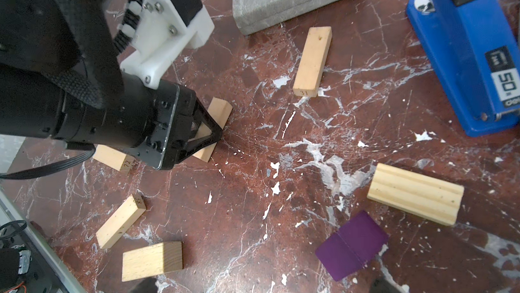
To get the grooved pale block at x=107, y=155 out of the picture by the shortest sideways route, do I slide it right or left? Format: JSON
Answer:
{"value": "left"}
Should the operator aim the camera further left or right to frame the blue stapler in the middle? Format: JSON
Answer:
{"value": "right"}
Going left to right through the image, is the pale wood block at x=310, y=69 the first of the blue stapler and the pale wood block at x=310, y=69 you would count? Format: JSON
Answer:
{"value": "yes"}
Which of the grooved pale block at x=107, y=155 or the blue stapler could a straight wire from the camera reach only using the longer length? Format: JSON
Answer:
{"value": "the grooved pale block"}
If objects were handed over in order from the top of the image to the bottom, which of the blue stapler or the grooved pale block at x=107, y=155 would be handed over first? Format: JSON
Answer:
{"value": "the blue stapler"}
If a hand at the photo's centre retreats from the grooved pale block at x=107, y=155, does it go right or left? Format: JSON
Answer:
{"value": "right"}
